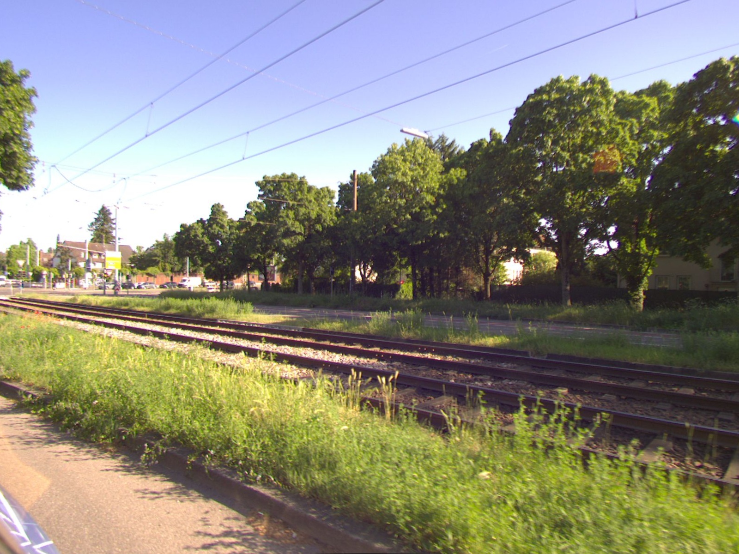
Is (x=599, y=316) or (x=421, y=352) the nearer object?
(x=421, y=352)

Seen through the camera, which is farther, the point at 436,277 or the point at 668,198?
the point at 436,277

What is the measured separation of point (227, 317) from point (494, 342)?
12.6m

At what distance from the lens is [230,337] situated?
47.3 feet

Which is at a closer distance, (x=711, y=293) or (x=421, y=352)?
(x=421, y=352)

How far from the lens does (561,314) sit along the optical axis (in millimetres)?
21887

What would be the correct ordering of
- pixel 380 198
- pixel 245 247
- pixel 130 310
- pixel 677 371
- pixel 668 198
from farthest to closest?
pixel 245 247 → pixel 380 198 → pixel 130 310 → pixel 668 198 → pixel 677 371

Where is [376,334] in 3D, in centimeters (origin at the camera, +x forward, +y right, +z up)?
(1336, 20, -163)

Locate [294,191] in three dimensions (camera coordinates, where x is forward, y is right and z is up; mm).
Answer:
(44574, -7206, 8013)

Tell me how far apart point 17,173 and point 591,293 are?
121 ft

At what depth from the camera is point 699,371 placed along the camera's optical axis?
785cm

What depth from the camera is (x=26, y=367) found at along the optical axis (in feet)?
22.4

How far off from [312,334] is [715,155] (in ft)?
57.7

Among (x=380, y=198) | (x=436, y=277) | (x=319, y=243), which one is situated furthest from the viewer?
(x=436, y=277)

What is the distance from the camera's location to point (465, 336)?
38.1 feet

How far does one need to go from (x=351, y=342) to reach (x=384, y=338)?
94 cm

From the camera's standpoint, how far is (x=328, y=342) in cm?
1336

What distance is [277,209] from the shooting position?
43.3 m

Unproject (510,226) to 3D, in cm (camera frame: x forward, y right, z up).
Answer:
(2809, 859, 301)

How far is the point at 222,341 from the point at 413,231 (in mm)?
19609

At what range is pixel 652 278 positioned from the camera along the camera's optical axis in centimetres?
3836

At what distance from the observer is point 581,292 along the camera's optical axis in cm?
3763

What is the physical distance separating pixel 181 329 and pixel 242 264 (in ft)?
119
